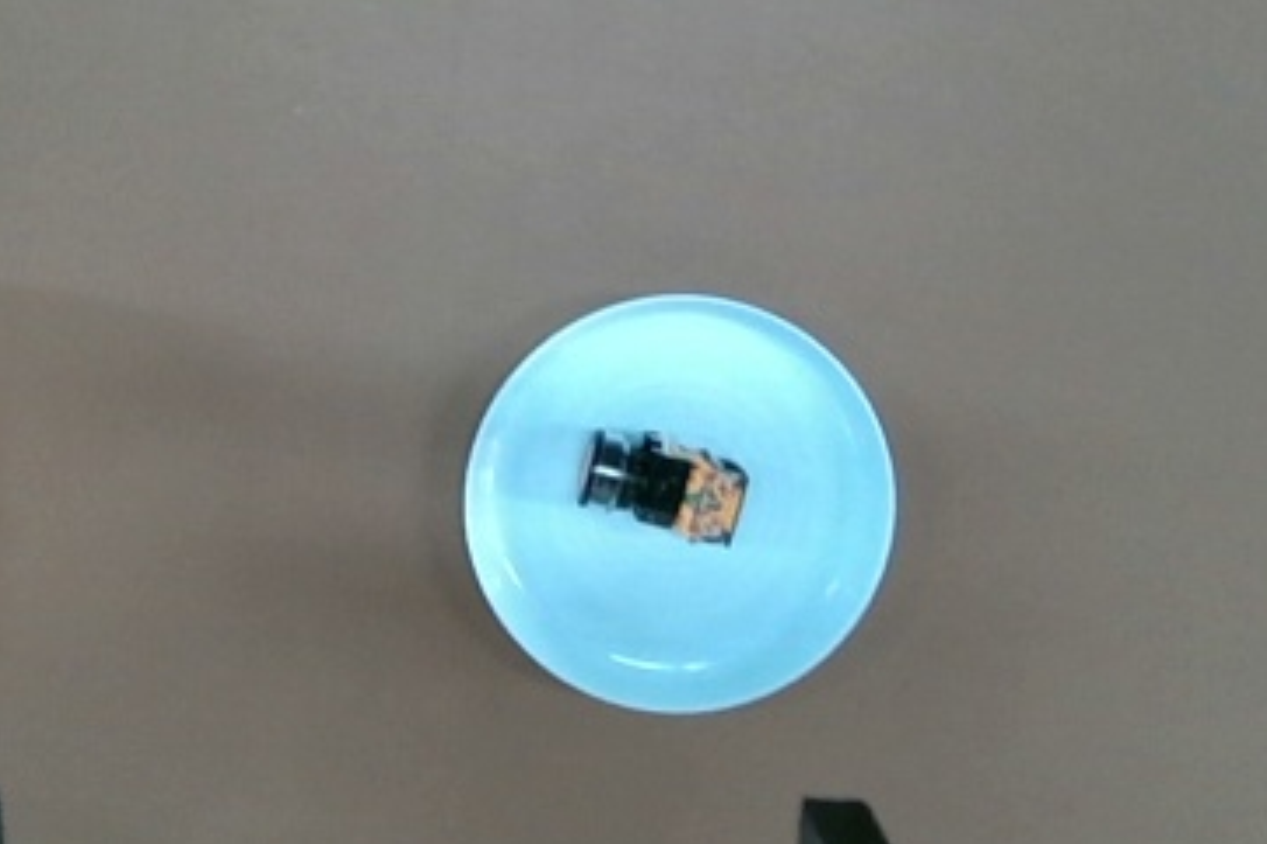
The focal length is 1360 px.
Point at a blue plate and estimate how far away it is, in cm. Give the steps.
Location: (652, 621)
Edge pixels: (467, 506), (894, 506)
Apparent size = 894 - 467 = 427 px
Real size ≈ 18.5 cm
Distance = focal length × real size / apparent size = 1360 × 18.5 / 427 = 58.9 cm
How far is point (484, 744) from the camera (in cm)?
62.1
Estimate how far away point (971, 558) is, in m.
0.60
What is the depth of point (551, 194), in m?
0.59
